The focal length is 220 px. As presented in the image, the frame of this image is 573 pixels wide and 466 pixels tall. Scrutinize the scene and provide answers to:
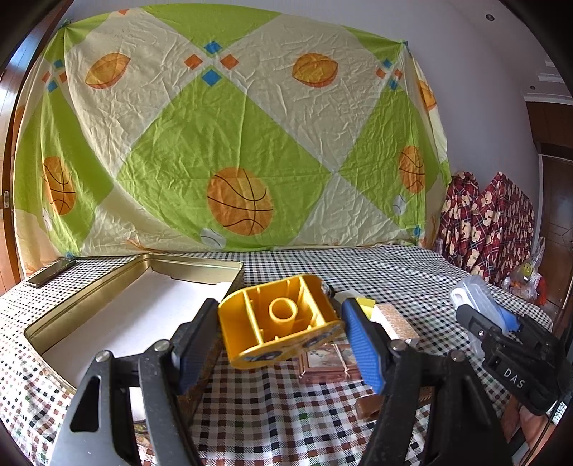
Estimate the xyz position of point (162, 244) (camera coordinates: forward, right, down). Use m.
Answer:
(0.492, -0.295, -0.002)

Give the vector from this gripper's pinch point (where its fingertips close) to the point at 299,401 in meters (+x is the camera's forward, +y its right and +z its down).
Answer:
(0.023, 0.017, 0.099)

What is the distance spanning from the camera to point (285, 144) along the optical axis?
18.95 inches

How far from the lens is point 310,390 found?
167 millimetres

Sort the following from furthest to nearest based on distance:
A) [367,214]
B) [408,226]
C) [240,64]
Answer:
[408,226] → [367,214] → [240,64]

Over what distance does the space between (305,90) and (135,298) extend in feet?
1.92

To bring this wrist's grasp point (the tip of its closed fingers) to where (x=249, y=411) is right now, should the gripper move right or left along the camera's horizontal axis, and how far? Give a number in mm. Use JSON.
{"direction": "left", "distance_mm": 25}

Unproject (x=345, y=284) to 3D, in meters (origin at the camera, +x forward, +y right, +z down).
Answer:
(0.391, 0.121, 0.072)

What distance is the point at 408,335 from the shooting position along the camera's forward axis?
17.8 centimetres

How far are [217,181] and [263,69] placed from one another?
0.31m

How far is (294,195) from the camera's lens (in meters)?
0.52

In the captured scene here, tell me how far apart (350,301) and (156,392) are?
97 millimetres

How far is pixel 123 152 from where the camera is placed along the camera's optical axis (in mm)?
377

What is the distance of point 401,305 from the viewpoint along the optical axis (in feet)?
1.03

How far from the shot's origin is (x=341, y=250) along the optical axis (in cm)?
58.1

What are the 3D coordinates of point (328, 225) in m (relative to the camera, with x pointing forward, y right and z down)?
(0.570, 0.127, -0.051)

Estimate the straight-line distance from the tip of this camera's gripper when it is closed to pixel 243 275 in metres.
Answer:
0.20

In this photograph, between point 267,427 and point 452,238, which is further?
point 452,238

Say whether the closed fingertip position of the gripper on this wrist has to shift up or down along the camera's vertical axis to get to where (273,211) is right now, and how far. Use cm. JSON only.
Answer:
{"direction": "up", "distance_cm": 11.5}

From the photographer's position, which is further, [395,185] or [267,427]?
[395,185]

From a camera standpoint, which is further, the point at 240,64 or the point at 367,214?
the point at 367,214

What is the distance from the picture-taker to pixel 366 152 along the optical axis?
1.781ft

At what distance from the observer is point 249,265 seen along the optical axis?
0.47m

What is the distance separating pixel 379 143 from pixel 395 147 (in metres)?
0.07

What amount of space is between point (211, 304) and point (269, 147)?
17.69 inches

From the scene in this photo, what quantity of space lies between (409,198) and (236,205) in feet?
1.77

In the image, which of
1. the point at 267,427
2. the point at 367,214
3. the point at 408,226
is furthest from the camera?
the point at 408,226
